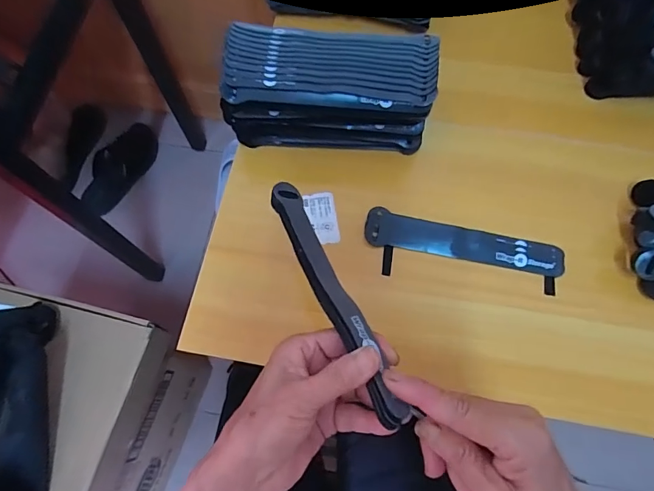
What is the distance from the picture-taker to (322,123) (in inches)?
17.07

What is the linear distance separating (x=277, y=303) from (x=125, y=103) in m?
0.859

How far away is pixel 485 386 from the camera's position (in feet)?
1.280

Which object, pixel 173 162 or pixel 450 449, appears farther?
pixel 173 162

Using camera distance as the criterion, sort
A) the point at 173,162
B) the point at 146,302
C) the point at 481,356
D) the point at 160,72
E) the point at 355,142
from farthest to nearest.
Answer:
the point at 173,162
the point at 146,302
the point at 160,72
the point at 355,142
the point at 481,356

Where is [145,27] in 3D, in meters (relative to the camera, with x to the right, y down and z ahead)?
(-0.316, -0.381, 0.726)

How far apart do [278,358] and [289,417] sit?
41 mm

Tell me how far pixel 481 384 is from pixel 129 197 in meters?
0.903

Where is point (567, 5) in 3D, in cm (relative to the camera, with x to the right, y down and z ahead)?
(31.1, -31.0, 53.8)

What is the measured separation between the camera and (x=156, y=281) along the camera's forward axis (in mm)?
938

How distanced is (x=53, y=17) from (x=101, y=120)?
522mm

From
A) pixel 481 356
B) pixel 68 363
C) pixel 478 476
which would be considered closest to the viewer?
pixel 478 476

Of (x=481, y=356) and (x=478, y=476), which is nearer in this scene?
(x=478, y=476)

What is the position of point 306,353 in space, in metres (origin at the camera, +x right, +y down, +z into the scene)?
(-0.013, 0.069, 0.267)

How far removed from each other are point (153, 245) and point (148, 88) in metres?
0.406

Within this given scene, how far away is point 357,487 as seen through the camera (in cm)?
46.6

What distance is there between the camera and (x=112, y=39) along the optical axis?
3.064 feet

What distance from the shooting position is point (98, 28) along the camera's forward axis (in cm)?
90.4

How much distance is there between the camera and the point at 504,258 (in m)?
0.419

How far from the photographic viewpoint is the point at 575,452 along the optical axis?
2.630 ft

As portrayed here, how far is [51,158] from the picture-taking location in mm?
945

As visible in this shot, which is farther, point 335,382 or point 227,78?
point 227,78

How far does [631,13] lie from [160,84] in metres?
0.768
